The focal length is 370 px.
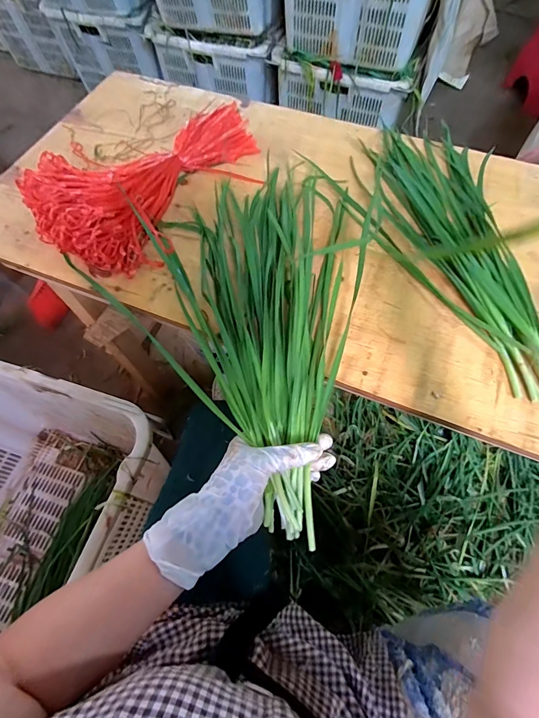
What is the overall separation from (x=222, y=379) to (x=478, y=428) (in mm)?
268

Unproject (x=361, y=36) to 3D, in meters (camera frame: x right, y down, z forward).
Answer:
(0.287, -1.007, 1.144)

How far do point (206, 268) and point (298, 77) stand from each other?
3.853 ft

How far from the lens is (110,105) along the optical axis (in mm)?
670

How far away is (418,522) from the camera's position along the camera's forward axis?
84.4 centimetres

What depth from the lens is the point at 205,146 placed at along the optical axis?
56.2cm

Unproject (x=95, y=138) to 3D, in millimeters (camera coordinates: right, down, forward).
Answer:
(-295, -373, 622)

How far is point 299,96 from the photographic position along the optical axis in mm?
1297

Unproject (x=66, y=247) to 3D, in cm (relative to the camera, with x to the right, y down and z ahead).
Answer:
(-25.7, -14.2, 46.6)

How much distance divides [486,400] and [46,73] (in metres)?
2.749

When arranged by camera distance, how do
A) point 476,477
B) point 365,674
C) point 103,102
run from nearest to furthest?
point 365,674
point 103,102
point 476,477

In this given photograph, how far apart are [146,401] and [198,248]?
2.334 ft

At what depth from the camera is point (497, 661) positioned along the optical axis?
0.768 ft

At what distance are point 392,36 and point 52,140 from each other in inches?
42.07

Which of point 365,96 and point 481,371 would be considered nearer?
point 481,371

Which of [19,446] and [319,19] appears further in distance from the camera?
[319,19]

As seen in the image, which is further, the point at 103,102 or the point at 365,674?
the point at 103,102

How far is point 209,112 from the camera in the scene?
0.575m

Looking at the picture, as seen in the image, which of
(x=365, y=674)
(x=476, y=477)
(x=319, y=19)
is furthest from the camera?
(x=319, y=19)

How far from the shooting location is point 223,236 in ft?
1.639

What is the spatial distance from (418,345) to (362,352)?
0.213ft

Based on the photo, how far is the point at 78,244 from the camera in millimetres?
454

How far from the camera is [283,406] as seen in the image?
1.240 ft
